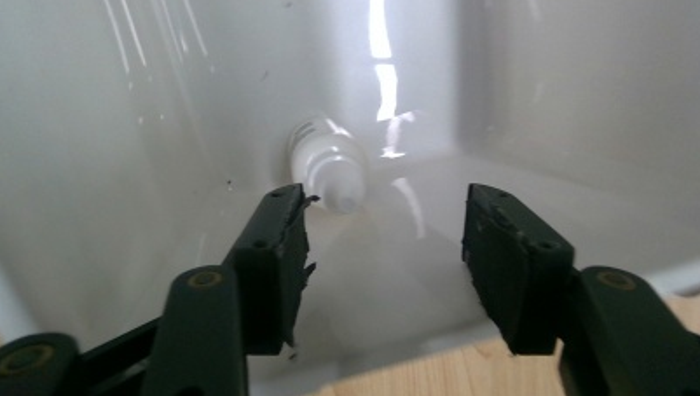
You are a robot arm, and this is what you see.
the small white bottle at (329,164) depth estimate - 17 cm
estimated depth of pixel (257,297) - 7 cm
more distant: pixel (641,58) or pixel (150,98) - pixel (150,98)
